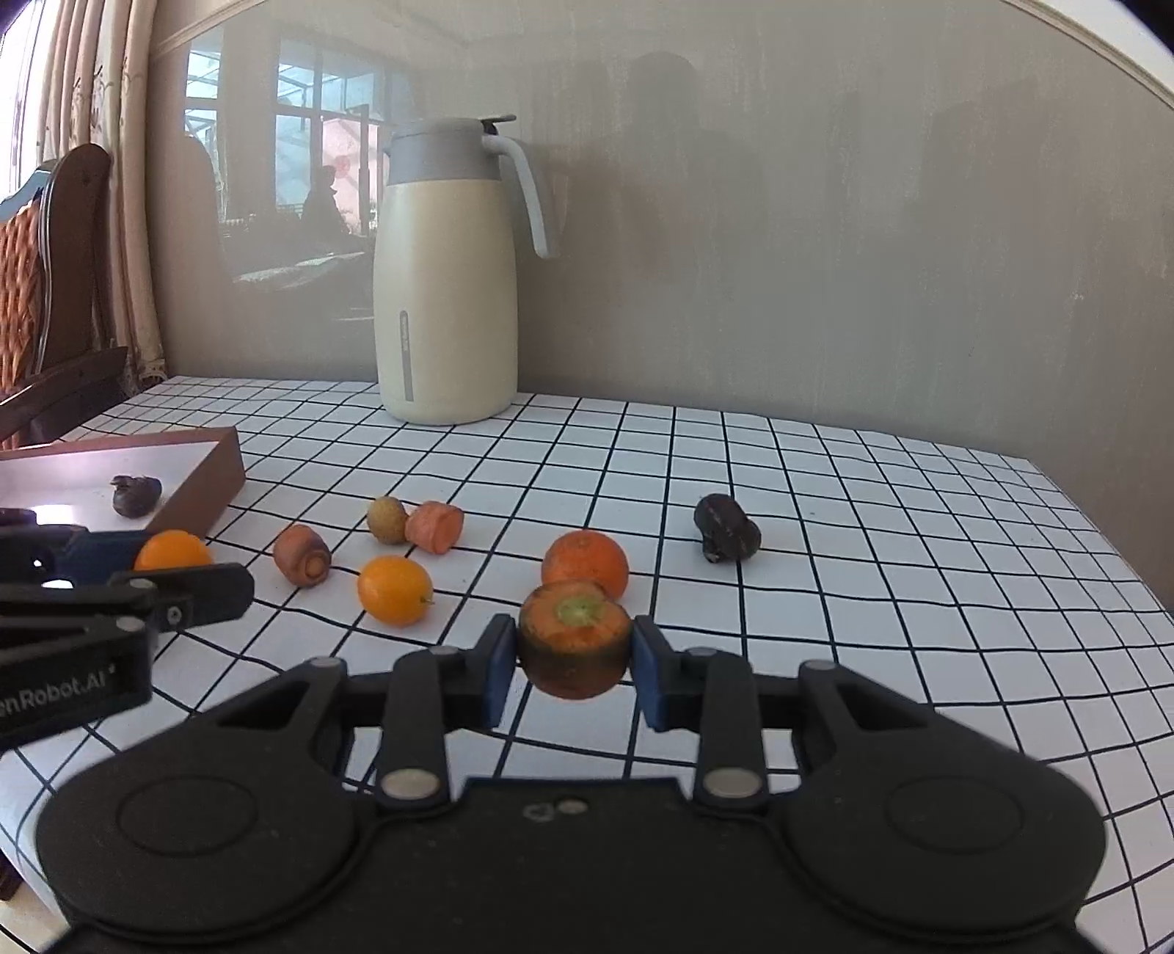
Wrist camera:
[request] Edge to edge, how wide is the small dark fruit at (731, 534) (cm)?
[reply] 2.8 centimeters.
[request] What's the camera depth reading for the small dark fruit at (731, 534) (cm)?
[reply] 28.4 centimeters.
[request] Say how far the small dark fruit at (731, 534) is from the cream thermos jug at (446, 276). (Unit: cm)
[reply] 30.1 centimeters.
